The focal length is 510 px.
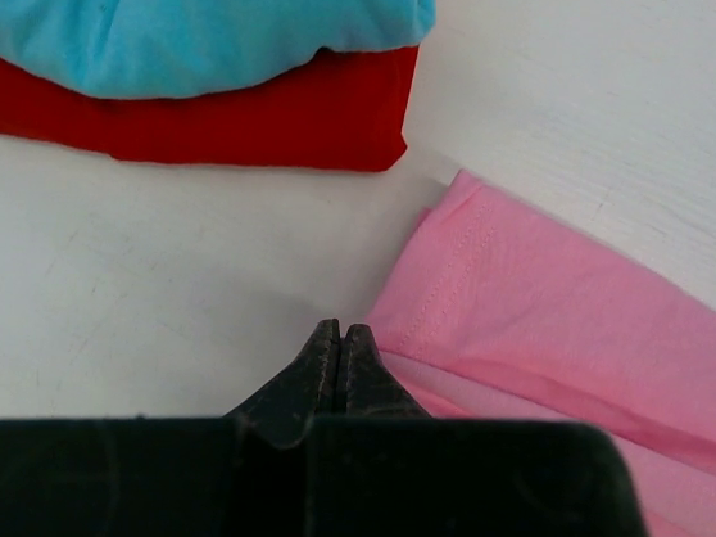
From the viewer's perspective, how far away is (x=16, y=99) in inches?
7.50

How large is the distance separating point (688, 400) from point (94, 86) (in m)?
0.226

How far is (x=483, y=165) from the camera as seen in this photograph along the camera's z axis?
19.7 cm

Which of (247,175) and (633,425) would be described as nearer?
(633,425)

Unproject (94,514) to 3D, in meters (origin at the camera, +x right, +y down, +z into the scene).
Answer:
(-0.017, 0.015, 0.031)

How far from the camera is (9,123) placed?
197 mm

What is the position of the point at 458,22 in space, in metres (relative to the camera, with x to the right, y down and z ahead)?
(0.041, -0.100, 0.205)

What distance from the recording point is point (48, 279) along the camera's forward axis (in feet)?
0.666

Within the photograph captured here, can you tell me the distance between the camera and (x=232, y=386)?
0.193m

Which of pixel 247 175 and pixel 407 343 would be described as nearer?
pixel 407 343

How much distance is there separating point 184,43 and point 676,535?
228mm

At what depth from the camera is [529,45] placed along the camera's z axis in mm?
202

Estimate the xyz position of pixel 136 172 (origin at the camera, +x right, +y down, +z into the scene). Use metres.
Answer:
(-0.090, -0.039, 0.206)

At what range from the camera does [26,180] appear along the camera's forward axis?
0.684 ft

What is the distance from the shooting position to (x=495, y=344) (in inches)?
7.02

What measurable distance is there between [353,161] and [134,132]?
0.080 metres

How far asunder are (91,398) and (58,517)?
189 millimetres

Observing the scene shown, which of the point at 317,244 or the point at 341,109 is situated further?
the point at 317,244

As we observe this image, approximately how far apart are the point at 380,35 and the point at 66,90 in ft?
0.396

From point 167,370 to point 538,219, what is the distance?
154mm

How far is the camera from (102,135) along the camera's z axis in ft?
0.615
